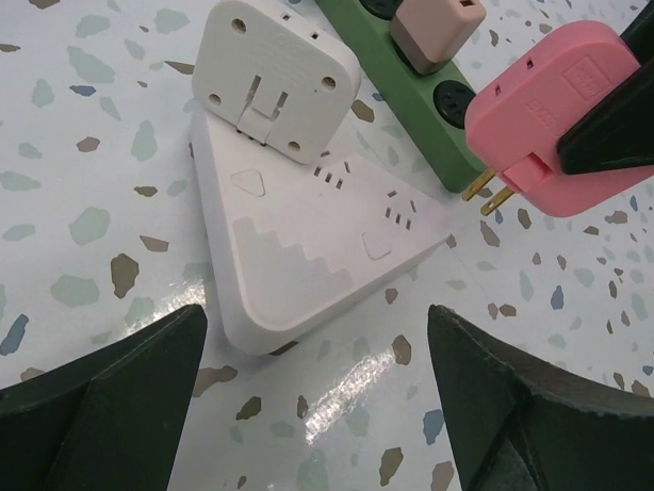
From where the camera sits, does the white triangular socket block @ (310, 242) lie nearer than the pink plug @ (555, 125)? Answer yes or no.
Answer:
no
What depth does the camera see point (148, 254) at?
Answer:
19.8 cm
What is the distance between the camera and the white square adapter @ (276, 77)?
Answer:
16.8 cm
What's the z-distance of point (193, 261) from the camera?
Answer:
20.4 cm
